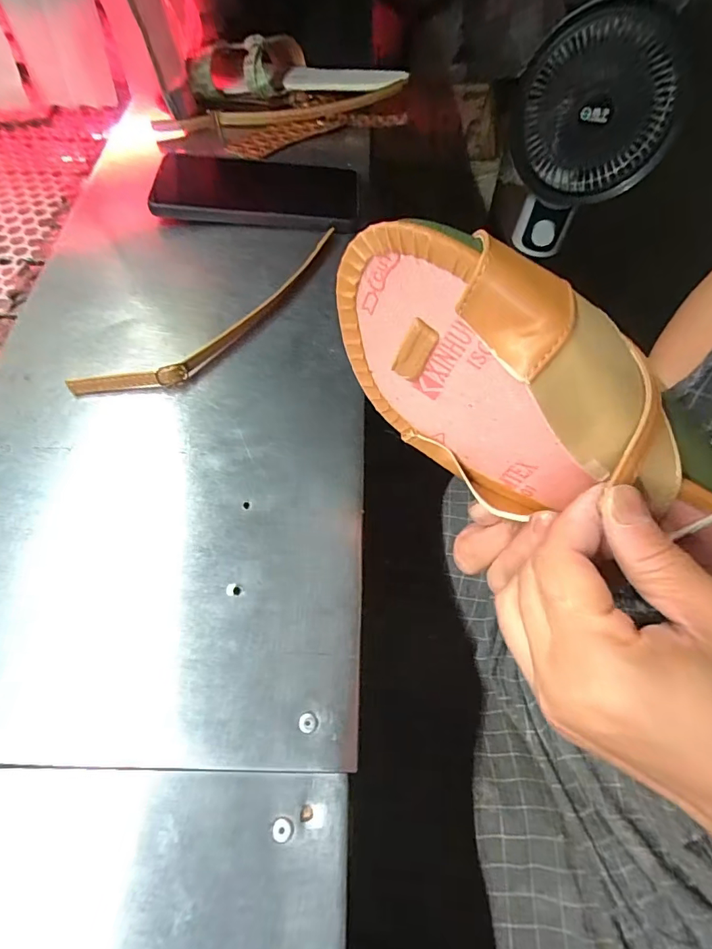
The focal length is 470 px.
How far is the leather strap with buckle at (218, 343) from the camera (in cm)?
31.3
